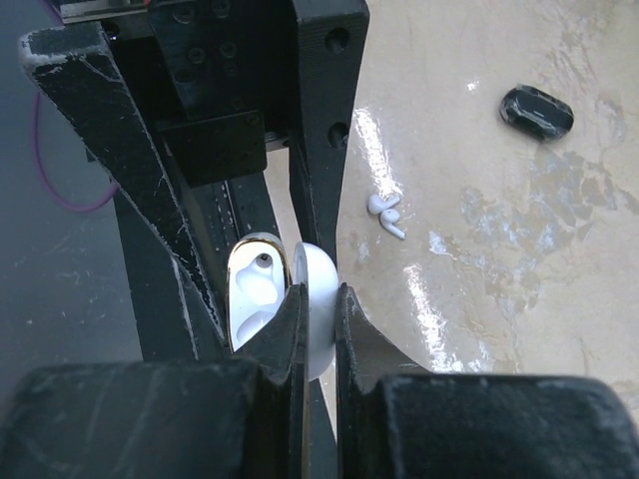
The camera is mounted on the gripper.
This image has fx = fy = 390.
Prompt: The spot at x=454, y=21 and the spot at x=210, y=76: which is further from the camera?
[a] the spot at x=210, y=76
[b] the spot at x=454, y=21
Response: [b]

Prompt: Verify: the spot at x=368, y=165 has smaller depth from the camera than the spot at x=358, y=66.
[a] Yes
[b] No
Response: [b]

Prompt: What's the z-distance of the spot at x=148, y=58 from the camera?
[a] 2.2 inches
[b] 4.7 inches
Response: [b]

